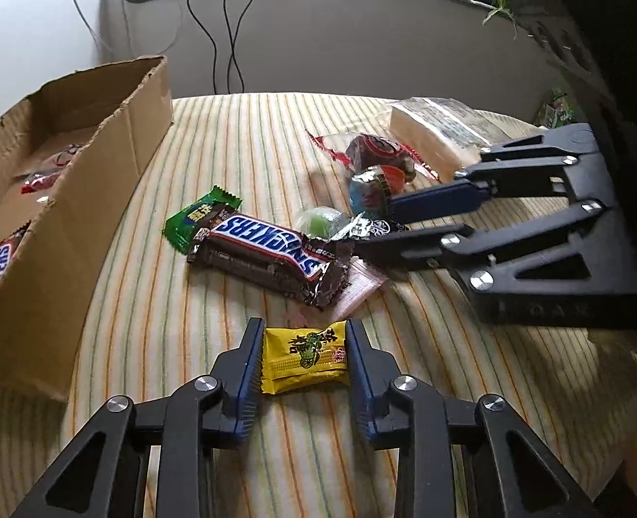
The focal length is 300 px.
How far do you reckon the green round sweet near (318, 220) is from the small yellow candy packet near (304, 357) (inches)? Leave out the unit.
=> 3.0
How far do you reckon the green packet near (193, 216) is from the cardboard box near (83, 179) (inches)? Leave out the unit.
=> 2.6
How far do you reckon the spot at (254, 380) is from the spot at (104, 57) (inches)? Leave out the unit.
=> 25.6
